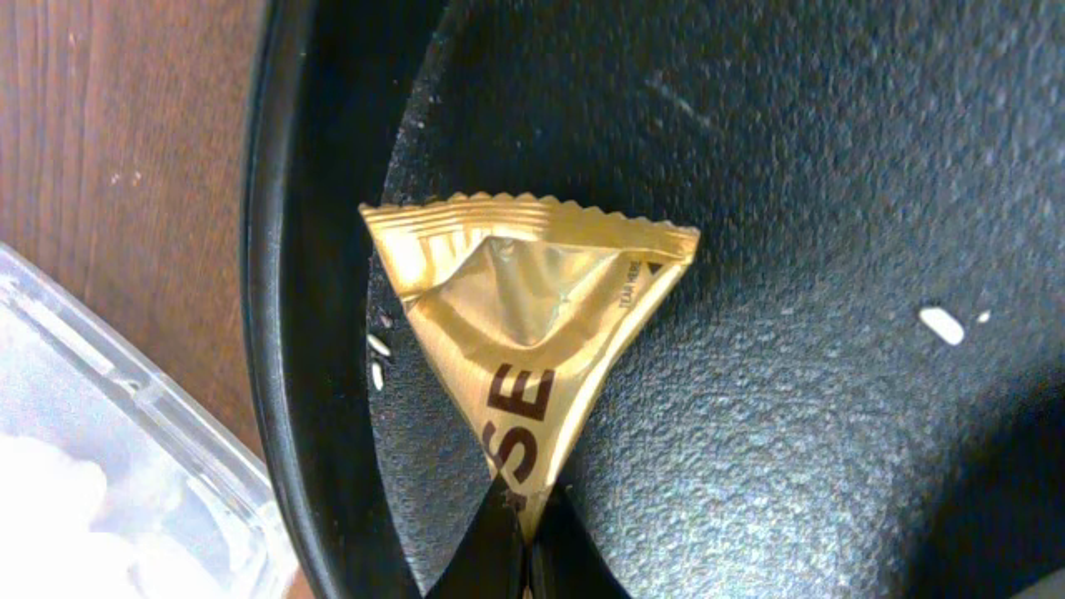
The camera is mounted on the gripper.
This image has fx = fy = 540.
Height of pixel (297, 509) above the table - 2.6 centimeters.
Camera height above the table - 9.1 centimeters.
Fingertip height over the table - 2.4 centimeters.
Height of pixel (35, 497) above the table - 2.6 centimeters.
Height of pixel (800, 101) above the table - 0.0 centimeters.
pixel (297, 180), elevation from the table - 2.2 centimeters.
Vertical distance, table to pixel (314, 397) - 1.9 centimeters.
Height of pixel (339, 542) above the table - 2.1 centimeters.
